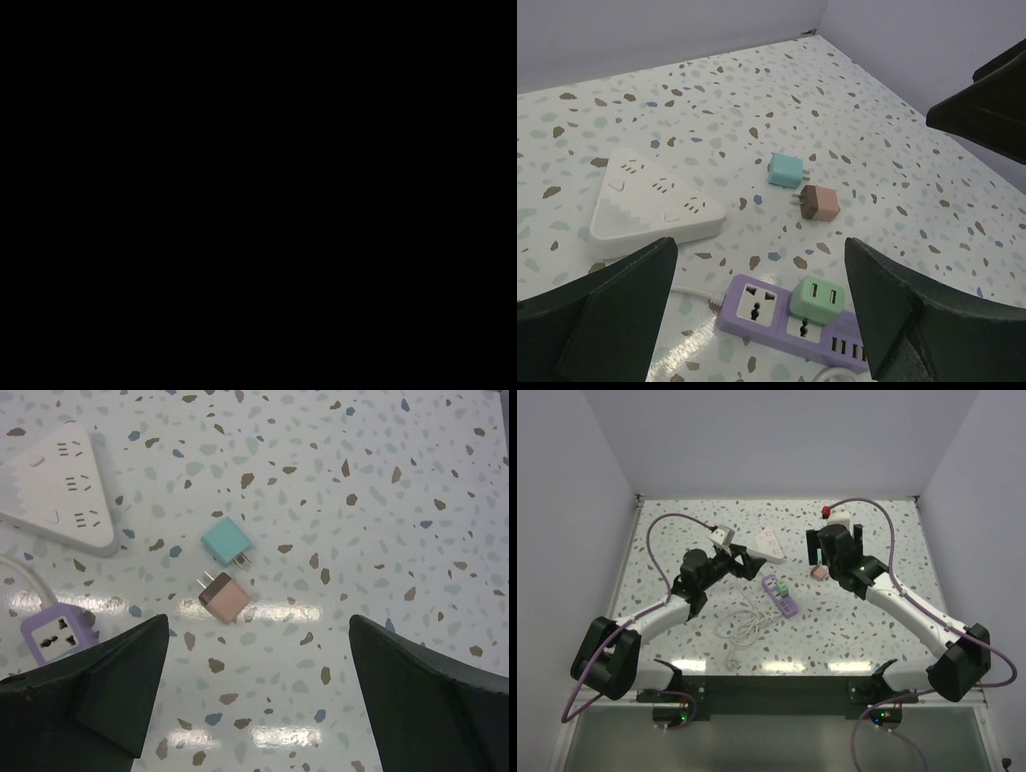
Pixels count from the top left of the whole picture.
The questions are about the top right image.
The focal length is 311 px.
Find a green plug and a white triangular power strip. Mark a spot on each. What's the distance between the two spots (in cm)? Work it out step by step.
Green plug: at (816, 298), depth ≈ 26.7 cm
White triangular power strip: at (652, 199), depth ≈ 32.0 cm
Offset across the image ≈ 18.4 cm
Depth offset = 32.0 - 26.7 = 5.3 cm
Straight-line distance = √(offset across the image² + depth offset²) = √(18.4² + 5.3²) = 19.1 cm
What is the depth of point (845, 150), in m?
0.53
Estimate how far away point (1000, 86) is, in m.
0.18
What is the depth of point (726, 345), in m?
0.29
